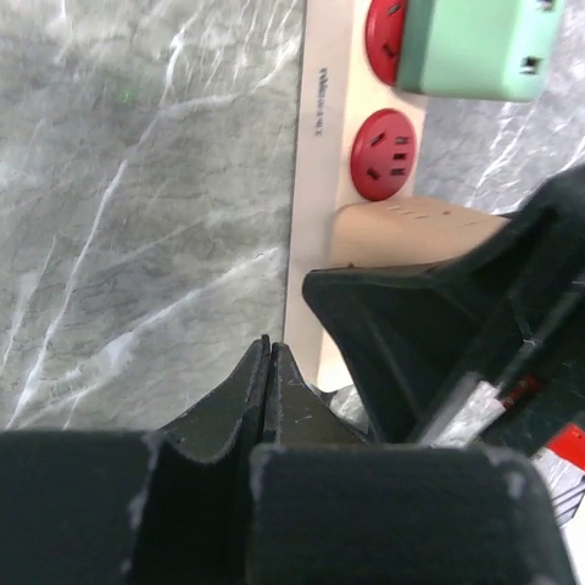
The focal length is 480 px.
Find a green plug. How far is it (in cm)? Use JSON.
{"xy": [477, 49], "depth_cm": 15.0}
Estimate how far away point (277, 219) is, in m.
0.212
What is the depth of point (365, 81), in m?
0.176
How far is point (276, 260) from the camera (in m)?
0.220
